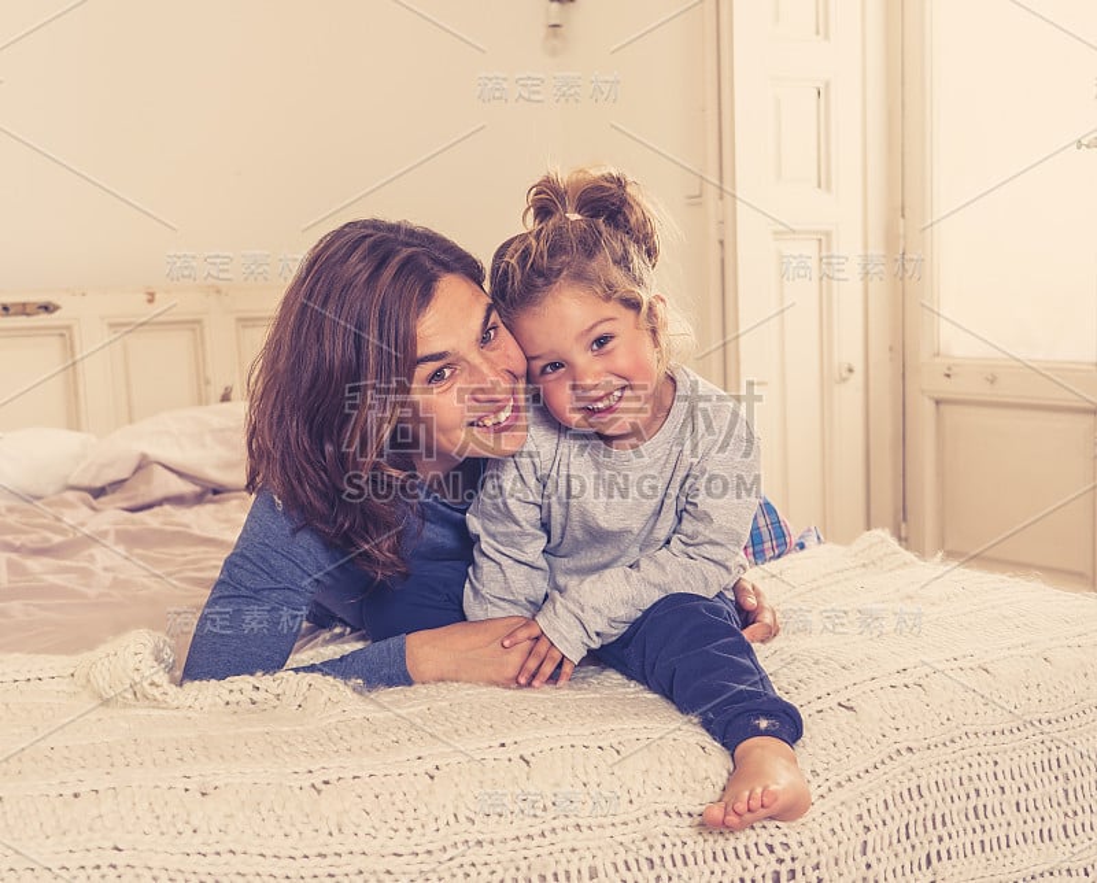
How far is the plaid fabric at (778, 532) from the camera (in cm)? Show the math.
Edges: (747, 540), (822, 540)
Actual size ≈ 11.9 cm
Apparent size = 822 - 747 = 75 px
Focal length ≈ 1110 px
Distance = focal length × actual size / apparent size = 1110 × 11.9 / 75 = 176.1 cm
